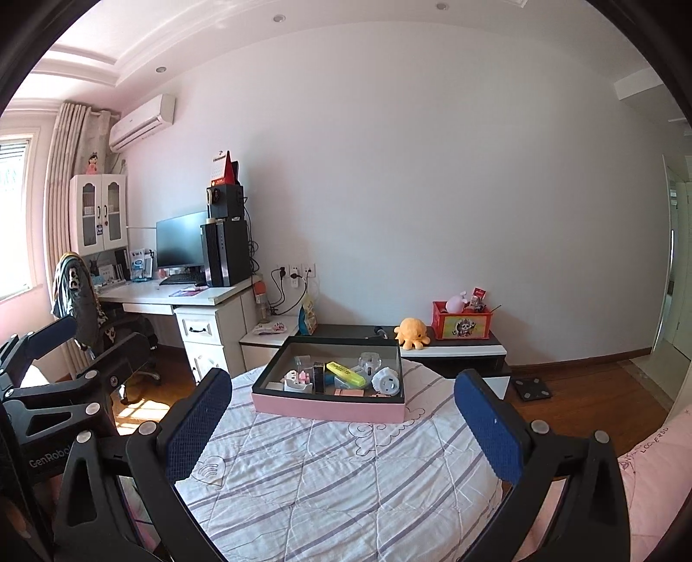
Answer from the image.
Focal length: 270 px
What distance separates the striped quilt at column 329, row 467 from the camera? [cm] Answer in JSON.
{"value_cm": 34.3}
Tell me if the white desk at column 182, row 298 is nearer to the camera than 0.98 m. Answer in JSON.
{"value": false}
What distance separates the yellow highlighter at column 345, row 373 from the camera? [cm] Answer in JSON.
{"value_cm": 51.9}
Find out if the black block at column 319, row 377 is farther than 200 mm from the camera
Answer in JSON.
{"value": true}
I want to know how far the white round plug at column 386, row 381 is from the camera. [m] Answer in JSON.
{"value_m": 0.479}
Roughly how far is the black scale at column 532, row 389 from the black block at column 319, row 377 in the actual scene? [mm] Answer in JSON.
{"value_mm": 1677}
